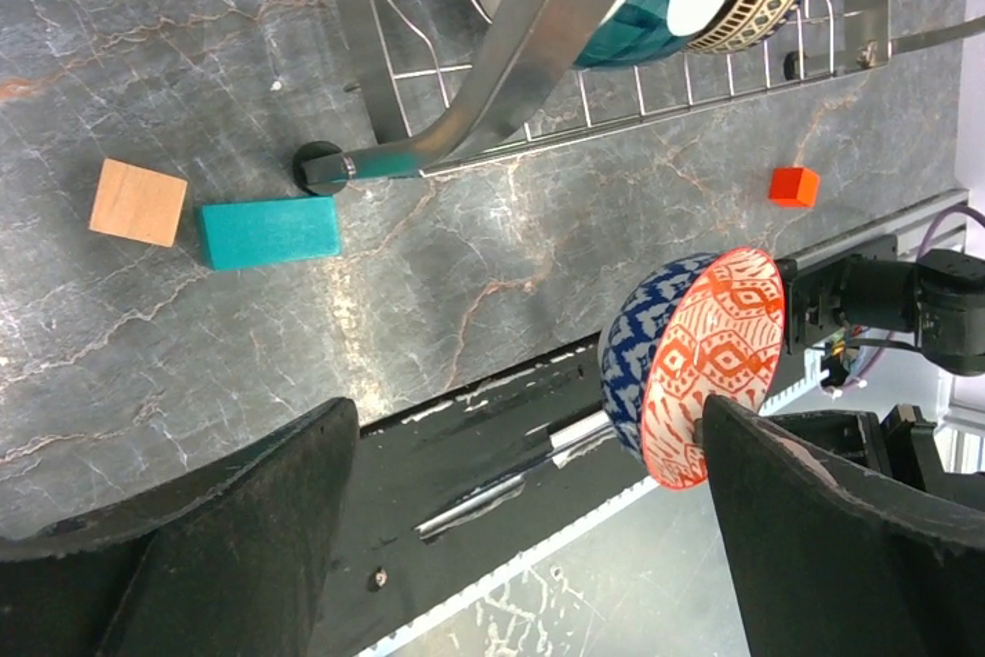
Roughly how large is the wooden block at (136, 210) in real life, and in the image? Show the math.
True span ≈ 2.4 cm
Endpoints: (130, 238), (146, 170)
Span in pixels = √((146 − 130)² + (238 − 170)²) = 70 px
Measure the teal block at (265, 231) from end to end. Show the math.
True span ≈ 5.0 cm
Endpoints: (202, 239), (337, 224)
Span in pixels = √((337 − 202)² + (239 − 224)²) = 136 px
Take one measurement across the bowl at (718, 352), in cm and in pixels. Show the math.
True span ≈ 11.5 cm
Endpoints: (673, 487), (752, 250)
Span in pixels = √((752 − 673)² + (487 − 250)²) = 250 px
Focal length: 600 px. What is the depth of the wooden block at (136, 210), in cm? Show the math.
Distance from the camera = focal length × true span ÷ span in pixels = 600 × 2.4 ÷ 70 = 20.6 cm
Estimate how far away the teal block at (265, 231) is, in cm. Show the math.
Distance from the camera = focal length × true span ÷ span in pixels = 600 × 5.0 ÷ 136 = 22.1 cm
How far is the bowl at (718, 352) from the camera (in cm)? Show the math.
Distance from the camera = focal length × true span ÷ span in pixels = 600 × 11.5 ÷ 250 = 27.6 cm
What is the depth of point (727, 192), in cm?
43.8
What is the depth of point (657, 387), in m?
0.285
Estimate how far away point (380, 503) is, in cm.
30.6
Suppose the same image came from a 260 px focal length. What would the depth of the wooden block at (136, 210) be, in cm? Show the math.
Distance from the camera = focal length × true span ÷ span in pixels = 260 × 2.4 ÷ 70 = 8.9 cm
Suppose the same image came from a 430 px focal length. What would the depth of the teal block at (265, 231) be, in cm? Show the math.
Distance from the camera = focal length × true span ÷ span in pixels = 430 × 5.0 ÷ 136 = 15.8 cm
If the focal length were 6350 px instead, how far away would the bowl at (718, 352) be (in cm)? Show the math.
Distance from the camera = focal length × true span ÷ span in pixels = 6350 × 11.5 ÷ 250 = 292.1 cm
